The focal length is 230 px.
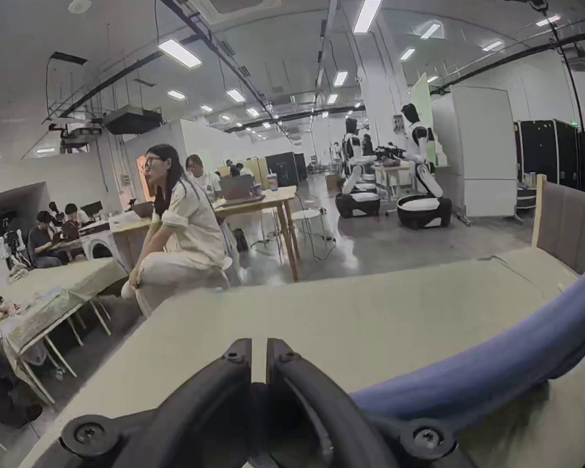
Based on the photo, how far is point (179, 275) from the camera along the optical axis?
3.391 feet

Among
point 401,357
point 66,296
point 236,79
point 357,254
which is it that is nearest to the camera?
point 401,357

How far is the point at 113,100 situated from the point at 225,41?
3882 mm

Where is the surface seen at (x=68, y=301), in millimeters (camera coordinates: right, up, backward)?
(-1369, -415, -938)

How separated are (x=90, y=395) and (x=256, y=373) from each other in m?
0.529

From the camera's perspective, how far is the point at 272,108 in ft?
23.971

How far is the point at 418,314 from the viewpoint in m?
0.659

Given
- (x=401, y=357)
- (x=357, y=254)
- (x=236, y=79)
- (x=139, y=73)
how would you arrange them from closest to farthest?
(x=401, y=357), (x=357, y=254), (x=139, y=73), (x=236, y=79)

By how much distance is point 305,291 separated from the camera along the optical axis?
0.908 m

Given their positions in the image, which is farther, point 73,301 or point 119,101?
point 119,101

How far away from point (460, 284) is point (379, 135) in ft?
17.292

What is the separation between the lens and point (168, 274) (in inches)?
39.18

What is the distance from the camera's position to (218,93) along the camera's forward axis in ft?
21.471

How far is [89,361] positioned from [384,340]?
187.4cm

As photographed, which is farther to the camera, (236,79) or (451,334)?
(236,79)

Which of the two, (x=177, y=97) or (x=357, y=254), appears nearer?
(x=357, y=254)

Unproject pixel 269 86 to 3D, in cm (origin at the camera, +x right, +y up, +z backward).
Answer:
(-65.3, 528.0, -723.1)

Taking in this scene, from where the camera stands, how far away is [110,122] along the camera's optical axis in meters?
4.334

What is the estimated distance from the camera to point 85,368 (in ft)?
3.224

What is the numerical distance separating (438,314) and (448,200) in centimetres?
251.2

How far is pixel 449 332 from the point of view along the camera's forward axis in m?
0.548

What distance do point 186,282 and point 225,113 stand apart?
7.811 metres

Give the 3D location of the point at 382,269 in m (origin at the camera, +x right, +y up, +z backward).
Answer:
(0.788, -0.295, -1.933)
